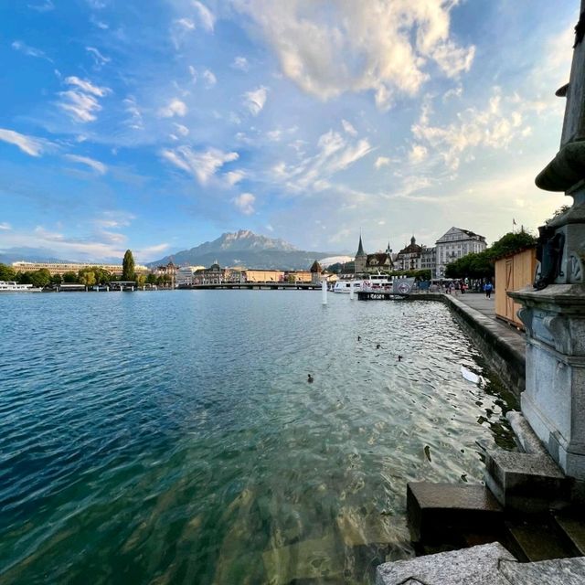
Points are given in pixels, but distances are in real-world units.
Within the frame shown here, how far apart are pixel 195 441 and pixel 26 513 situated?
3.18m

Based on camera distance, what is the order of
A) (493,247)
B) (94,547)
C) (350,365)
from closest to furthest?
(94,547) → (350,365) → (493,247)

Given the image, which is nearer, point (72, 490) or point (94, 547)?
point (94, 547)

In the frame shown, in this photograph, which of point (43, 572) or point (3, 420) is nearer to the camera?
point (43, 572)

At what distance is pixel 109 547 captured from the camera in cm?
479

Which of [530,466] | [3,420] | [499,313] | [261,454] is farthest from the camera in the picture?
[499,313]

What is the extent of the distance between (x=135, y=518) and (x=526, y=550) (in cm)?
515

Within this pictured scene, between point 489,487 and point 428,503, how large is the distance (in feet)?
2.67

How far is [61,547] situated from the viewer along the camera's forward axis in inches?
189

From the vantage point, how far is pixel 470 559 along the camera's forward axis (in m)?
2.67

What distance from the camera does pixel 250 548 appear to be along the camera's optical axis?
4711 mm

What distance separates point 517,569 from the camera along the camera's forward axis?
2506 mm

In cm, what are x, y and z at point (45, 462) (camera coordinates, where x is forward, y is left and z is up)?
(714, 501, -346)

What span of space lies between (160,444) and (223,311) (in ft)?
140

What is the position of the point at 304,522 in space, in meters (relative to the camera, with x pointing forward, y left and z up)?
(5.20, -0.18, -3.39)

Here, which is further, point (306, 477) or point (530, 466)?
point (306, 477)

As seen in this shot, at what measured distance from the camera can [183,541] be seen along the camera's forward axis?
16.0 feet

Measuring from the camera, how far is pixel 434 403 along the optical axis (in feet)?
33.3

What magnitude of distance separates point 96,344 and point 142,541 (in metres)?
19.9

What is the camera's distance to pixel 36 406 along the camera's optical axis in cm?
1059

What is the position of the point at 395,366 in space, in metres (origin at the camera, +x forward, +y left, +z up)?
(14.78, -4.31, -3.13)

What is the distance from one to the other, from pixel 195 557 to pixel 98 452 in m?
4.21

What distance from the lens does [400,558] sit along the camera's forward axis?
14.0 ft
